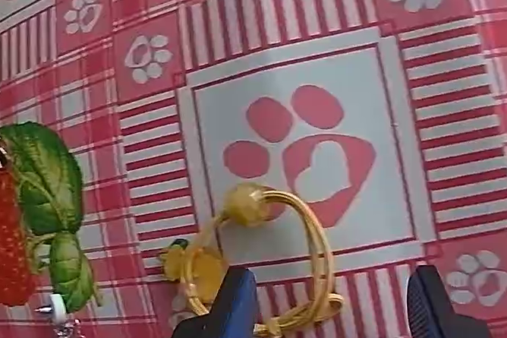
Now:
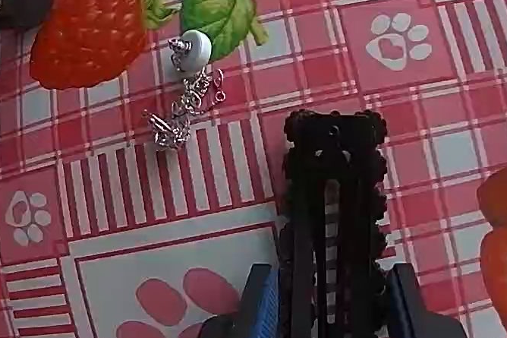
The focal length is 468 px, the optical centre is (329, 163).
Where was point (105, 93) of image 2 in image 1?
[19, 314]
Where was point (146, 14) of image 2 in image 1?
[30, 261]
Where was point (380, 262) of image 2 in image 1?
out of view
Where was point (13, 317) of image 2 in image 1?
out of view
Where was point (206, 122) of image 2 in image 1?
out of view
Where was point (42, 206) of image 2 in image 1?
out of view
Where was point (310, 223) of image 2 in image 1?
out of view
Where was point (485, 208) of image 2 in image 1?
out of view
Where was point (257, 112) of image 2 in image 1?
out of view
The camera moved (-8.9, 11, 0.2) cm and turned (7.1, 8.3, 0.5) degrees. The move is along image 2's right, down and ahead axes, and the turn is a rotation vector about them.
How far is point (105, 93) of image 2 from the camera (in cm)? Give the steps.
Same point in image 1: (19, 314)
Lens distortion: too large to triangulate
Depth ≈ 13.4 cm
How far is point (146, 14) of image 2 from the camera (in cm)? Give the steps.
Same point in image 1: (30, 261)
Lens distortion: too large to triangulate
Depth ≈ 13.7 cm
